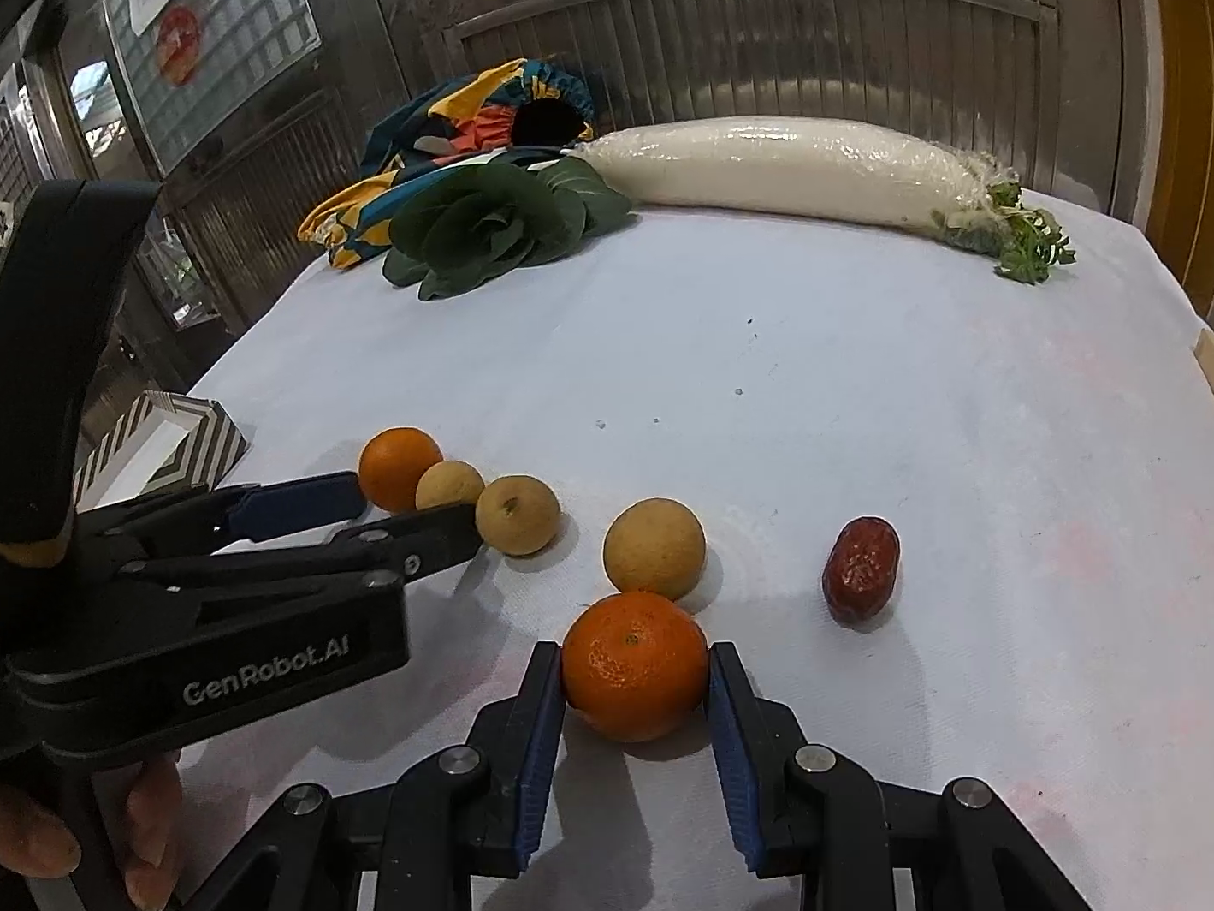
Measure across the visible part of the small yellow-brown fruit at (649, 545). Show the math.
Actual size ~ 2.6 cm
Endpoints: (605, 539), (705, 554)
Size in the image = sqrt((705 - 605)**2 + (554 - 539)**2) = 101 px
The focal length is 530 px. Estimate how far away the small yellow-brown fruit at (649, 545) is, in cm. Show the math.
Distance = focal length * actual size / size in the image = 530 * 2.6 / 101 = 13.6 cm
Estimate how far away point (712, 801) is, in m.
0.109
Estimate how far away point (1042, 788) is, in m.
0.088
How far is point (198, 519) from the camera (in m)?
0.128
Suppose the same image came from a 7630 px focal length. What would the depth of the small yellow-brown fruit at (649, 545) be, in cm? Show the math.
Distance = focal length * actual size / size in the image = 7630 * 2.6 / 101 = 196.4 cm
